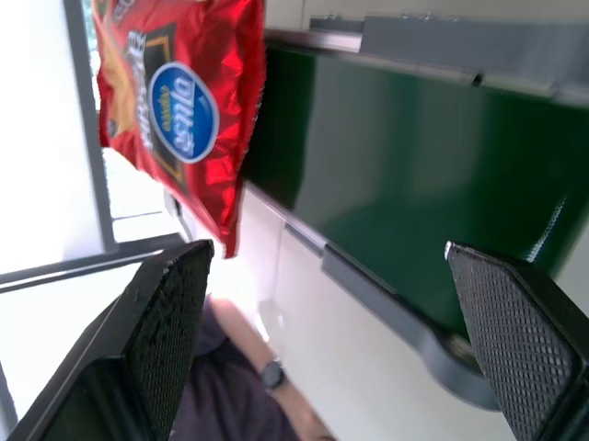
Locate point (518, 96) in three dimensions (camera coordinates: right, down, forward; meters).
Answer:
(0.058, -0.033, 0.094)

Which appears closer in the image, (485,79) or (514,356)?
(514,356)

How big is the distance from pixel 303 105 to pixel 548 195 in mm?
110

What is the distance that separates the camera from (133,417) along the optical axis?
0.198 ft

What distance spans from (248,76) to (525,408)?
6.76 inches

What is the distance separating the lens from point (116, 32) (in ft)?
0.803

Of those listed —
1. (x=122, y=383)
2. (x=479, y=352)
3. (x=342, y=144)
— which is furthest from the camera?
(x=342, y=144)

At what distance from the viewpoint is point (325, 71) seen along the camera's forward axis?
0.506 feet

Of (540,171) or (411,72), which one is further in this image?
(411,72)

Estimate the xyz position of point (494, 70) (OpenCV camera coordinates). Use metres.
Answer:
(0.052, -0.040, 0.094)

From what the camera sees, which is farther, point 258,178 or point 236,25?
point 258,178

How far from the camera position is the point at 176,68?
203mm

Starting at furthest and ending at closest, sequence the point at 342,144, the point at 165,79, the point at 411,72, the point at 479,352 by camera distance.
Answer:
the point at 165,79, the point at 342,144, the point at 411,72, the point at 479,352

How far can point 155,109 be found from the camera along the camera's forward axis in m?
0.234

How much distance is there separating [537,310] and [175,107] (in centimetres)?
20.9

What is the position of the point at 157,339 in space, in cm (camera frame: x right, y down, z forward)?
(-2.5, 2.2, 6.6)

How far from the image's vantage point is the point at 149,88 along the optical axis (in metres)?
0.232

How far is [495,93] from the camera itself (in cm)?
9.9

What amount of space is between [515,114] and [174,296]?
0.096 meters

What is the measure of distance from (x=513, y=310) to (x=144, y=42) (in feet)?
0.780

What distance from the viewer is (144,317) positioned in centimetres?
6.2

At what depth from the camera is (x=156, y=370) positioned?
2.57 inches

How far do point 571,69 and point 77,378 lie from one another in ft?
0.369
